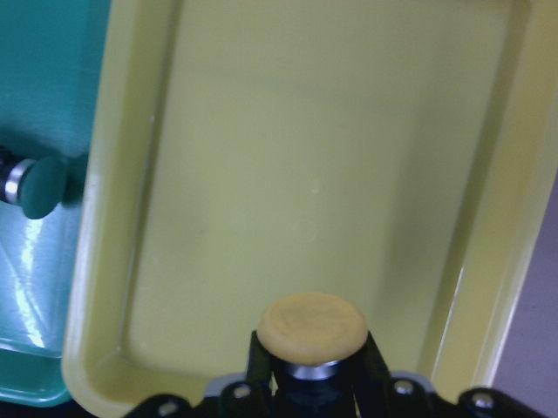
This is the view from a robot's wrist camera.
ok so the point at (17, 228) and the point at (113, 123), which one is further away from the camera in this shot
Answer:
the point at (17, 228)
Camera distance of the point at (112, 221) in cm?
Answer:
23.7 cm
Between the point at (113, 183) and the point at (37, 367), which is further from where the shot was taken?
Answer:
the point at (37, 367)
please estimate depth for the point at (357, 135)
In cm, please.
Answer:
25.7 cm
